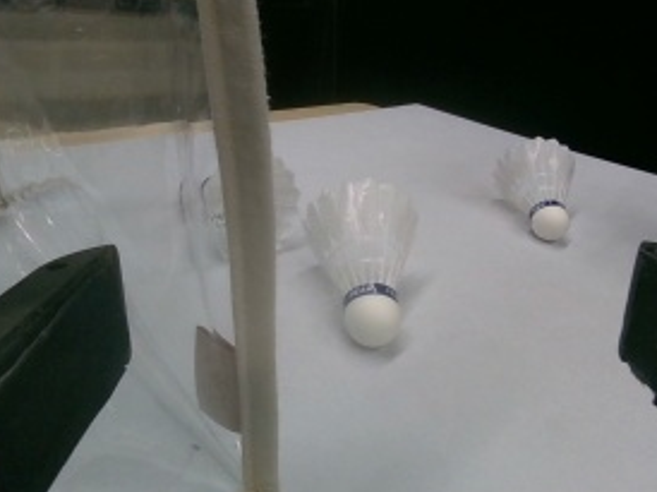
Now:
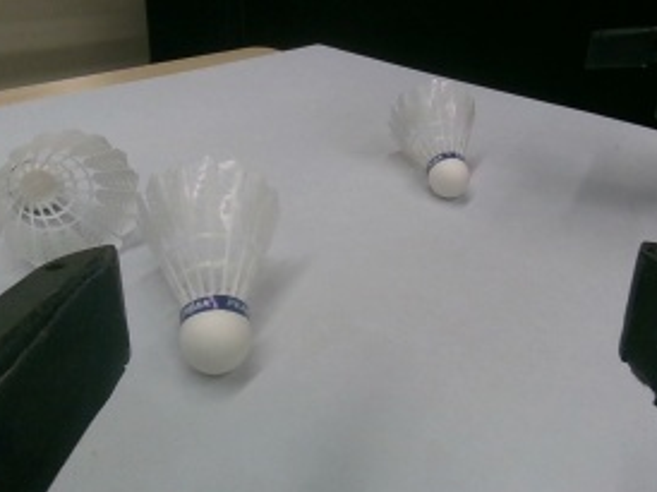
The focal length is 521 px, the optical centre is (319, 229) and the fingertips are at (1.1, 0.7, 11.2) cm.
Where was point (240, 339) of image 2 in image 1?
[393, 320]
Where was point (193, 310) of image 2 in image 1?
[357, 293]
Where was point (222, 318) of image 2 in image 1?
[380, 302]
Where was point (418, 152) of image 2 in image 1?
[521, 199]
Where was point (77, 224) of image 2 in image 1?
[244, 228]
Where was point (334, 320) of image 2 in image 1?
[459, 322]
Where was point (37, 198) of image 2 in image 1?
[216, 205]
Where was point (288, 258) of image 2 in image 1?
[416, 272]
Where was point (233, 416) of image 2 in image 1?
[385, 381]
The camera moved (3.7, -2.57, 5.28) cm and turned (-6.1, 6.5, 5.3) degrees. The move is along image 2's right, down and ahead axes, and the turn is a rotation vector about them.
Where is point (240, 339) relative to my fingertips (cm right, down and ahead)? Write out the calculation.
Same point in image 1: (393, 320)
Lens distortion: small
With the camera's turn undone = (393, 320) rotated by (6.1, -6.5, -5.3) degrees = (338, 259)
Disparity in x = 338 - 240 = 98 px
Pixels from centre = 338 - 319 = 19 px
Depth = (focal length · move right - pixels from centre · move ahead) / disparity = (521 · 3.7 - 19 · 5.28) / 98 = (1927.7 - 100.32) / 98 = 1827.38 / 98 = 18.6 cm
Right of the camera = (x - centre x) · depth / focal length = (240 - 319) · 18.6 / 521 = -2.8 cm
Down from the camera = (y - centre y) · depth / focal length = (339 - 229) · 18.6 / 521 = 3.9 cm
Offset = (right, down, depth) - fingertips = (-2.8, 3.9, 18.6) - (1.1, 0.7, 11.2) = (-3.9, 3.2, 7.4) cm
If I closed now, would that point be between the fingertips? no
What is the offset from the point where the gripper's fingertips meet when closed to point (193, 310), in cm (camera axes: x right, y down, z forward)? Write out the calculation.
Same point in image 1: (357, 293)
Lens distortion: small
With the camera's turn undone = (357, 293) rotated by (6.1, -6.5, -5.3) degrees = (301, 236)
Disparity in x = 301 - 193 = 108 px
Pixels from centre = 301 - 319 = -18 px
Depth = (focal length · move right - pixels from centre · move ahead) / disparity = (521 · 3.7 - (-18) · 5.28) / 108 = (1927.7 - (-95.04)) / 108 = 2022.74 / 108 = 18.7 cm
Right of the camera = (x - centre x) · depth / focal length = (193 - 319) · 18.7 / 521 = -4.5 cm
Down from the camera = (y - centre y) · depth / focal length = (310 - 229) · 18.7 / 521 = 2.9 cm
Offset = (right, down, depth) - fingertips = (-4.5, 2.9, 18.7) - (1.1, 0.7, 11.2) = (-5.6, 2.2, 7.5) cm
If I closed now, would that point be between the fingertips? no
